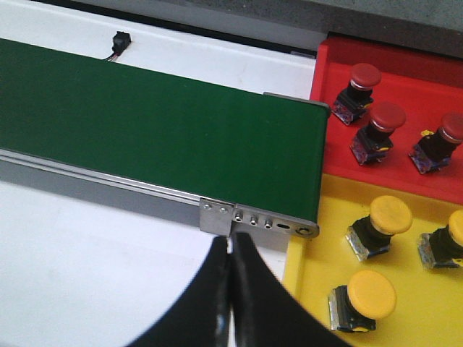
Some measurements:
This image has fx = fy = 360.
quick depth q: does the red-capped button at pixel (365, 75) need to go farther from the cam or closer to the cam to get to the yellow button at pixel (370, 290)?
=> Closer.
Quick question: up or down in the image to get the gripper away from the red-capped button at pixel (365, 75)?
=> Down.
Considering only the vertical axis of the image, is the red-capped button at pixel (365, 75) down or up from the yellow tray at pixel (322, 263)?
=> Up.
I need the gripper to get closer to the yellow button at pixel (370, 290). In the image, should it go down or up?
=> Down.
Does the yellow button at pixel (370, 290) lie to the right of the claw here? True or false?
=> True.
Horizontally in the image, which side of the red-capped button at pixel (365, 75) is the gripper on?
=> Left.
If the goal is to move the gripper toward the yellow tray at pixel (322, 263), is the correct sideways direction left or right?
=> Right.
